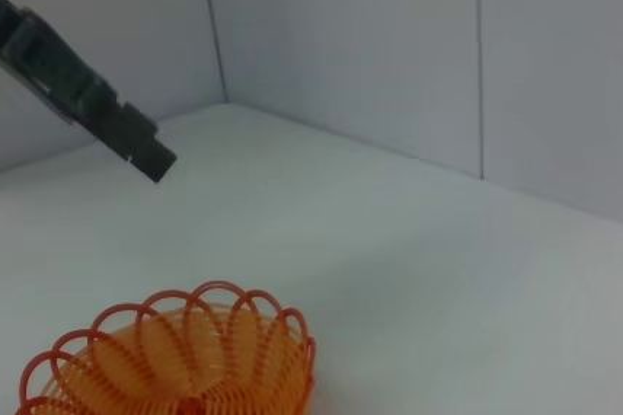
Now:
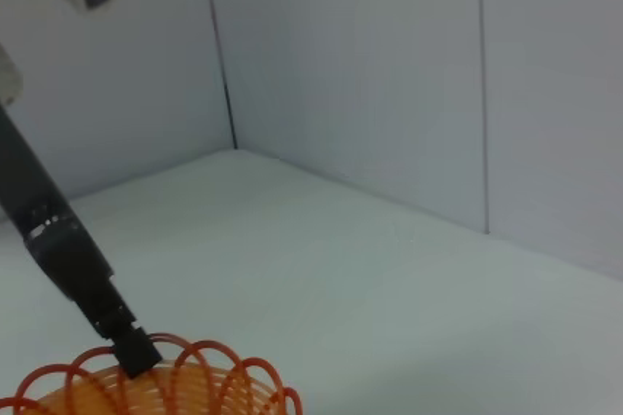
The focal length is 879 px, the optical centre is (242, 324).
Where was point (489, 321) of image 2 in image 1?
[485, 261]
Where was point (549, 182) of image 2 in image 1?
[544, 124]
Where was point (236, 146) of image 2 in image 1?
[227, 99]
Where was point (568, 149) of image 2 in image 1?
[564, 88]
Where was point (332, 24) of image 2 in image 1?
out of view
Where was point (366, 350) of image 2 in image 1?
[362, 291]
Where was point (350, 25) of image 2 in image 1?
out of view
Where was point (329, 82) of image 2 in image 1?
[322, 29]
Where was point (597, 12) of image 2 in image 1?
out of view
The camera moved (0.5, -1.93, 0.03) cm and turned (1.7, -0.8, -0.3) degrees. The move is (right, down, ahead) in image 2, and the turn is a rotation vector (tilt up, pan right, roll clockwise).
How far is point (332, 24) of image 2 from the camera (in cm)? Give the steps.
In image 1: out of view, so can't triangulate
Depth by eye ≈ 73.1 cm
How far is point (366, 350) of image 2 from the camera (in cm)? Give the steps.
In image 1: (362, 291)
Lens distortion: small
Without the rotation = (362, 291) rotated by (-1.7, 0.8, 0.3) degrees = (375, 318)
Shift in y = 318 - 350 = -32 px
Pixels from centre = 318 - 324 = -6 px
Depth = (focal length × move down - pixels from centre × move ahead) / shift = (879 × (-1.93) - (-6) × 0.03) / (-32) = (-1696.47 - (-0.18)) / (-32) = -1696.29 / (-32) = 53.0 cm
